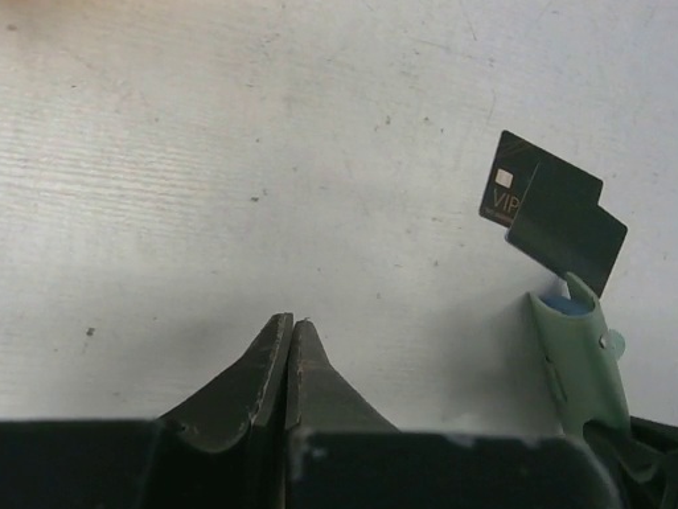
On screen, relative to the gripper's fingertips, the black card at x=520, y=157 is higher.
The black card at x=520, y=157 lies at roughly 31 cm from the camera.
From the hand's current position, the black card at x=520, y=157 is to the right.
